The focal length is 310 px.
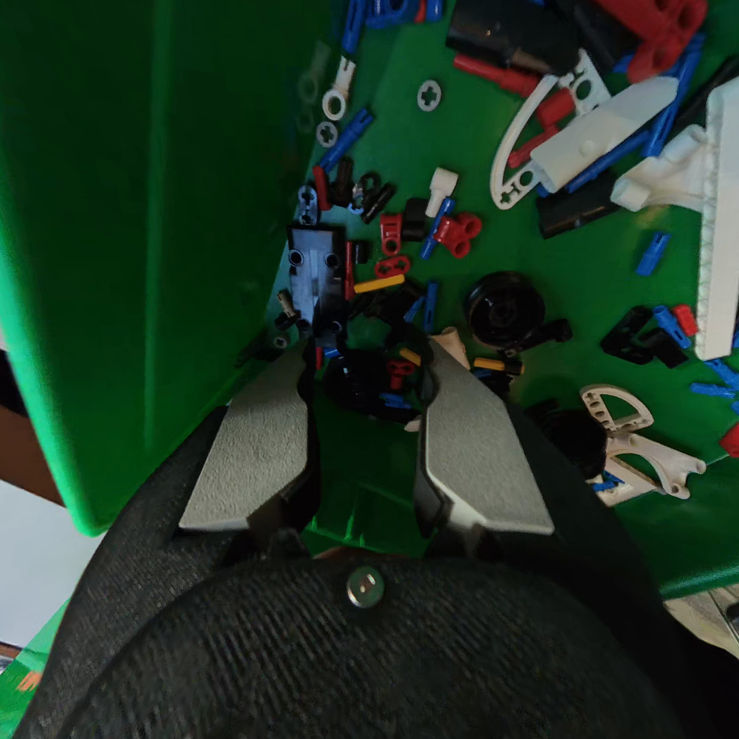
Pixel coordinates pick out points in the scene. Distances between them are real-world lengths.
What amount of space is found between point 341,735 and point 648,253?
0.160 metres

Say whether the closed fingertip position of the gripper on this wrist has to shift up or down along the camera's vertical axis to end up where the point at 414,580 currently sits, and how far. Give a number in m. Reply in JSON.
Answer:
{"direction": "down", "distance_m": 0.049}

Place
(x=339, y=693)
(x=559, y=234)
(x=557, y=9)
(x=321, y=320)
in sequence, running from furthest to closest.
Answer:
(x=321, y=320) → (x=559, y=234) → (x=557, y=9) → (x=339, y=693)

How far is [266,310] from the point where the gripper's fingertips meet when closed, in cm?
5.5

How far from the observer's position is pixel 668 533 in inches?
7.21

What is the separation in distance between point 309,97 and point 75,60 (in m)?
0.073

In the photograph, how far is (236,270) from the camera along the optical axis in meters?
0.108

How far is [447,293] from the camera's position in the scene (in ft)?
0.464

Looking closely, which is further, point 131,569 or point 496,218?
point 496,218

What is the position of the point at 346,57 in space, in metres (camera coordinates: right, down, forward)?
(-0.007, -0.101, 0.100)

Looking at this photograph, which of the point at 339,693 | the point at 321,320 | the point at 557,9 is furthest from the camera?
the point at 321,320

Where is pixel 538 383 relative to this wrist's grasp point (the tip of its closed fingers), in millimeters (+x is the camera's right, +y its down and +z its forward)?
(89, 22, 10)

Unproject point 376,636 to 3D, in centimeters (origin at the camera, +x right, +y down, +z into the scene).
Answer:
(0.1, 3.8, 4.5)

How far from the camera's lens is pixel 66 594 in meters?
0.308

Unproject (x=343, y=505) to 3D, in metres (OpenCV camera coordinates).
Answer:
(-0.012, 0.064, 0.147)

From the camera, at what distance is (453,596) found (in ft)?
0.160

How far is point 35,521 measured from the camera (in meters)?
0.196

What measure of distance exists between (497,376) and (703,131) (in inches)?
4.20

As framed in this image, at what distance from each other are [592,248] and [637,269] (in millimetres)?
20

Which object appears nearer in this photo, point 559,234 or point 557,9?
point 557,9

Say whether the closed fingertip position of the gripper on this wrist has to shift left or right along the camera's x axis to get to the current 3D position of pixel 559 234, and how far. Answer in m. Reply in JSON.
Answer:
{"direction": "right", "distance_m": 0.071}

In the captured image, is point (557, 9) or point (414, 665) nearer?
point (414, 665)

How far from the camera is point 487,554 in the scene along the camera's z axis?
64mm

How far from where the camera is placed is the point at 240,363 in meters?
0.156

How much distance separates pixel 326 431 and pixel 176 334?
0.306 ft

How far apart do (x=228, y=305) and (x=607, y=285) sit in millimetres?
153

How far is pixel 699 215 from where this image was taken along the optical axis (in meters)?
0.111
